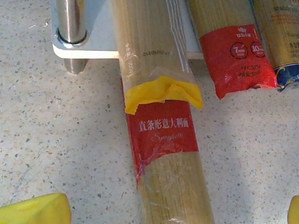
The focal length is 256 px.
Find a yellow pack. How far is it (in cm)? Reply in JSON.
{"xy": [145, 18], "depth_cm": 25.2}
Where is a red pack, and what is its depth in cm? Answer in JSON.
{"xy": [227, 31], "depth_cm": 28.3}
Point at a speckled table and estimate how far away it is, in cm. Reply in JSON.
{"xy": [31, 142], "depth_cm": 27.1}
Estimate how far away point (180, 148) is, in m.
0.293
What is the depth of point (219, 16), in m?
0.292
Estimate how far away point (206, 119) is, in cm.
35.2
